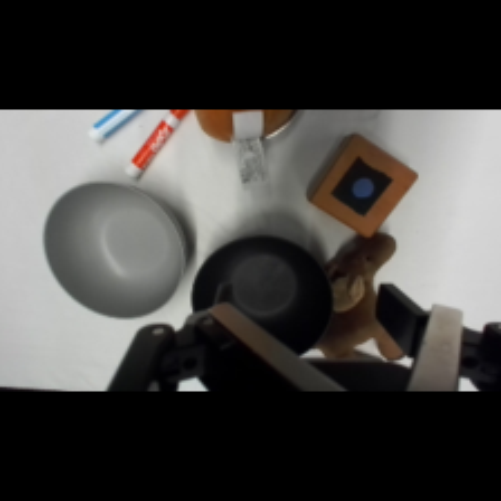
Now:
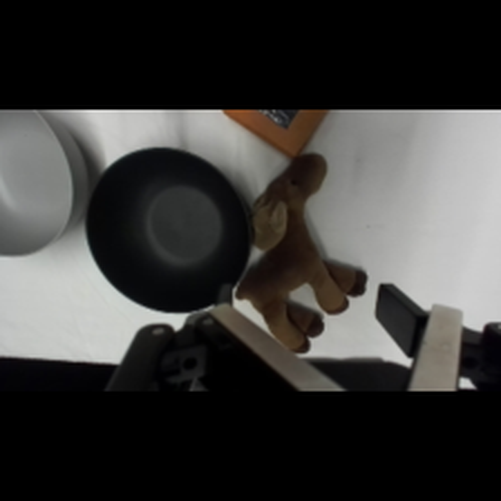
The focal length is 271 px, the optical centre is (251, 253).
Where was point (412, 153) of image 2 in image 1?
[462, 226]
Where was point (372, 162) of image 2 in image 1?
[427, 233]
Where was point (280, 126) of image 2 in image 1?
[358, 213]
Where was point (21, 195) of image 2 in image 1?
[125, 262]
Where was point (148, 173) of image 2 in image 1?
[240, 247]
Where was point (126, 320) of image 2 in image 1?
hidden
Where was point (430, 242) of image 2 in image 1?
[476, 297]
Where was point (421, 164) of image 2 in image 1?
[469, 235]
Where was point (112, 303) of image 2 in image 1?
hidden
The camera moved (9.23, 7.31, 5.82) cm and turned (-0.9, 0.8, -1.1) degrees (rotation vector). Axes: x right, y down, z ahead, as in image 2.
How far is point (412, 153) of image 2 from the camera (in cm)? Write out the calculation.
Match in image 1: (462, 226)
Lens distortion: small
With the camera's turn undone = (462, 226) rotated by (0.9, -0.8, 1.1) degrees = (457, 226)
Disparity in y = 226 - 153 = 73 px
Pixels from centre = 226 - 253 = -27 px
Depth = (focal length * move down - pixels from centre * move ahead) / disparity = (271 * 7.31 - (-27) * 5.82) / 73 = (1981.01 - (-157.14)) / 73 = 2138.15 / 73 = 29.3 cm
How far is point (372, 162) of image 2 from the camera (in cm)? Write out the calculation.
Match in image 1: (427, 233)
Lens distortion: small
With the camera's turn undone = (427, 233) rotated by (0.9, -0.8, 1.1) degrees = (422, 232)
Disparity in y = 232 - 162 = 70 px
Pixels from centre = 232 - 253 = -21 px
Depth = (focal length * move down - pixels from centre * move ahead) / disparity = (271 * 7.31 - (-21) * 5.82) / 70 = (1981.01 - (-122.22)) / 70 = 2103.23 / 70 = 30.0 cm
